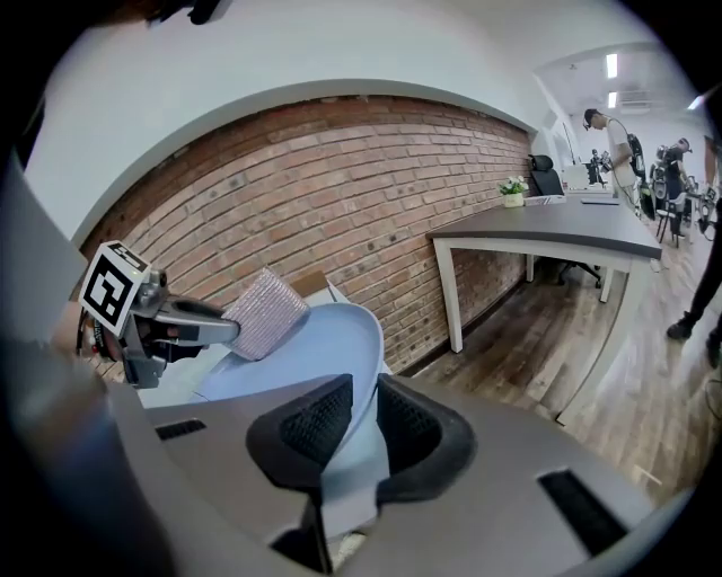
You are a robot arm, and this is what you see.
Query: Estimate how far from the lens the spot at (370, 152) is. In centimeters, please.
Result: 62.8 centimeters
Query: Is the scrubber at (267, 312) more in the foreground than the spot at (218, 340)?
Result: No
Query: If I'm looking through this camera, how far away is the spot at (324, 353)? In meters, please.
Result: 0.193 meters
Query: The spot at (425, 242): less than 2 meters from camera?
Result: Yes
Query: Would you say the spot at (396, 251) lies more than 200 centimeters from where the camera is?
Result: No
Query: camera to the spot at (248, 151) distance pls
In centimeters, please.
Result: 46.5 centimeters
